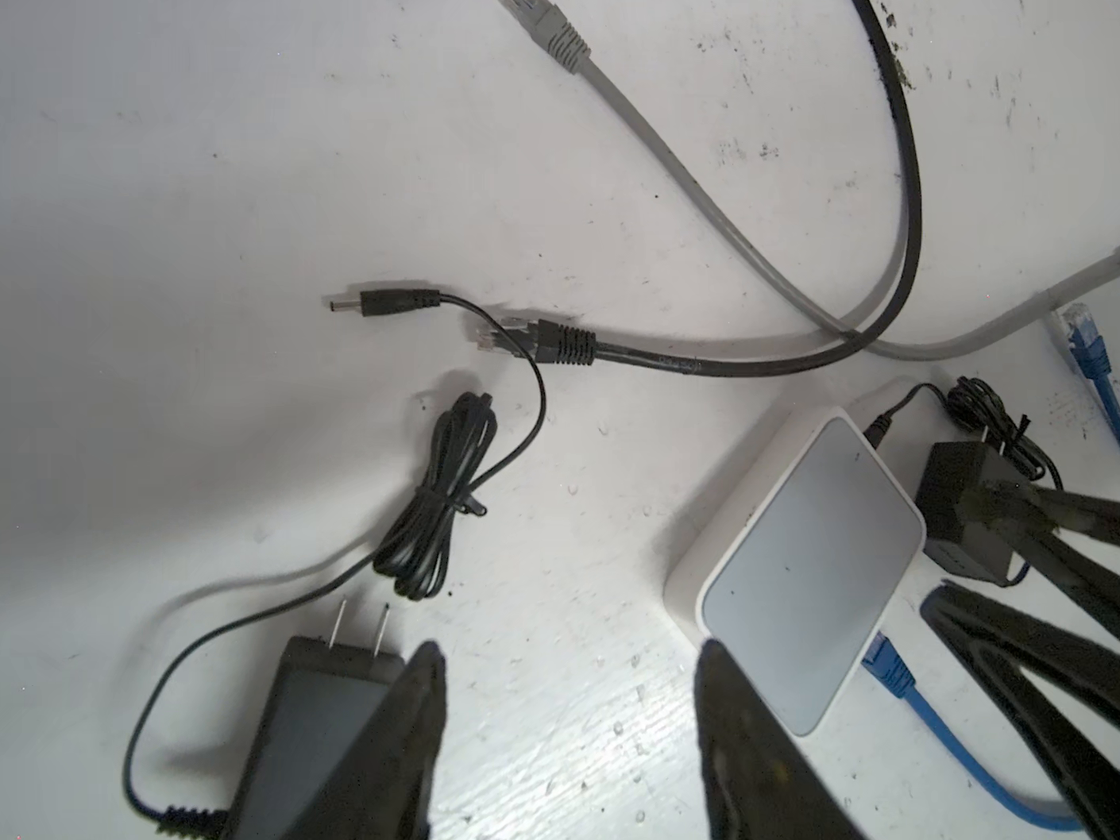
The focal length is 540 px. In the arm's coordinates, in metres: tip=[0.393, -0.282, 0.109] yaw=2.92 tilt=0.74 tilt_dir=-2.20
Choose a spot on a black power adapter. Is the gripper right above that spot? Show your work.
Black power adapter: at (310, 737)
Where the gripper would land: (464, 577)
Offset right in the picture ~ -0.043 m
Offset up in the picture ~ -0.031 m
Picture right, in the arm's axes = (cos(yaw), sin(yaw)) = (cos(2.92), sin(2.92)) = (-0.976, 0.220)
Picture up, in the arm's axes = (-sin(yaw), cos(yaw)) = (-0.220, -0.976)
Move = offset right * picture right + offset up * picture up = -0.043 * (-0.976, 0.220) + (-0.031) * (-0.220, -0.976) = (0.049, 0.021) m
New position = tip + move = (0.393, -0.282) + (0.049, 0.021) = (0.442, -0.261) m
Distance to move = sqrt(0.049**2 + 0.021**2) = 0.053 m
Lined up (within 0.02 m)? 0.053 >= 0.02, so no
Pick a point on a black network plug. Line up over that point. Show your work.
Black network plug: at (533, 340)
Where the gripper would land: (464, 577)
Offset right in the picture ~ 0.020 m
Offset up in the picture ~ 0.076 m
Picture right, in the arm's axes = (cos(yaw), sin(yaw)) = (cos(2.92), sin(2.92)) = (-0.976, 0.220)
Picture up, in the arm's axes = (-sin(yaw), cos(yaw)) = (-0.220, -0.976)
Move = offset right * picture right + offset up * picture up = 0.020 * (-0.976, 0.220) + 0.076 * (-0.220, -0.976) = (-0.036, -0.070) m
New position = tip + move = (0.393, -0.282) + (-0.036, -0.070) = (0.357, -0.352) m
Distance to move = sqrt((-0.036)**2 + (-0.070)**2) = 0.079 m
Already lined up (within 0.02 m)? 0.079 >= 0.02, so no
